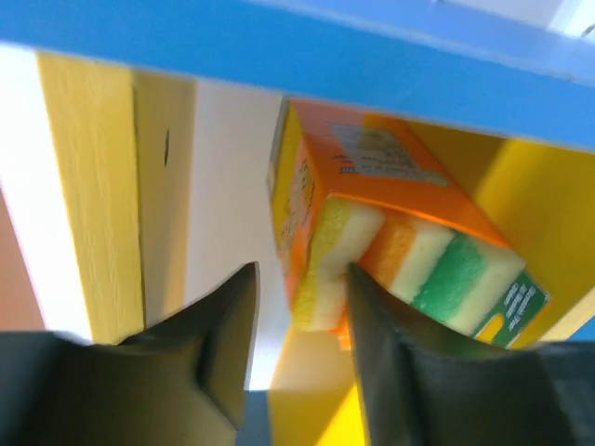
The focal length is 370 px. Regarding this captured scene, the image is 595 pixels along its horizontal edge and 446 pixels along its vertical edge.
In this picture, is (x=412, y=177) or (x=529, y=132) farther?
(x=412, y=177)

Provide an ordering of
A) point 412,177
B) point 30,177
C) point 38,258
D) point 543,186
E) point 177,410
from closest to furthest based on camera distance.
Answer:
point 177,410 → point 543,186 → point 412,177 → point 30,177 → point 38,258

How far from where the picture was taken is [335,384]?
0.937ft

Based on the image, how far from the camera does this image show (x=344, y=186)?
13.3 centimetres

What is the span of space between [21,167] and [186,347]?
27.4cm

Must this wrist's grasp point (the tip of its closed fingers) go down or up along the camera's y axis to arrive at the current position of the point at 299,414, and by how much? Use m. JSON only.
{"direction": "down", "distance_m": 0.169}

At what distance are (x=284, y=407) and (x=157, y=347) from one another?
40.7 cm

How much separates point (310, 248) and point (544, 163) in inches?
3.36

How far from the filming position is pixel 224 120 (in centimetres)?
29.2

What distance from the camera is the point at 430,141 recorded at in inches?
7.32

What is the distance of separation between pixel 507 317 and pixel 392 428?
74 millimetres

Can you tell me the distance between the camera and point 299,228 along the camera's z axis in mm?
155

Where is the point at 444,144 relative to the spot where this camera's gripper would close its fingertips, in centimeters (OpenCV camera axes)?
(6.9, -5.8, 2.5)

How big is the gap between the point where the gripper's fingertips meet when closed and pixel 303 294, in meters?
0.010

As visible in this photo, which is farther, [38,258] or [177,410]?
[38,258]

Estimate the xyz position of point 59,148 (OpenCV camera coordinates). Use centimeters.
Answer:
(-4.1, -1.3, 6.0)

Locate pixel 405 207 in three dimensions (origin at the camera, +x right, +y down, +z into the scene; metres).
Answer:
(0.036, -0.008, 0.131)

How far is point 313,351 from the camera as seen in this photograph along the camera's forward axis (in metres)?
0.340

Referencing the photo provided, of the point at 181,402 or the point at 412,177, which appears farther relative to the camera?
the point at 412,177

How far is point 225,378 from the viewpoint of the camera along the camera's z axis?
9.5 cm

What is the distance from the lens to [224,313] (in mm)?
93

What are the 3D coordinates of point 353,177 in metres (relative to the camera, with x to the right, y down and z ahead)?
(0.019, -0.020, 0.141)

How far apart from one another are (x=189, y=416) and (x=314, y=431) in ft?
0.967

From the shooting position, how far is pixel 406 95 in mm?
60

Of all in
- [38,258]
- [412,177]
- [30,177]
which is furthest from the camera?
[38,258]

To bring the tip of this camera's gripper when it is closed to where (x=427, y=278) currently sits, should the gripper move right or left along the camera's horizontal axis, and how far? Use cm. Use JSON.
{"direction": "right", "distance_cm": 4.8}

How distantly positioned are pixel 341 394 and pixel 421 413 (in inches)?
9.00
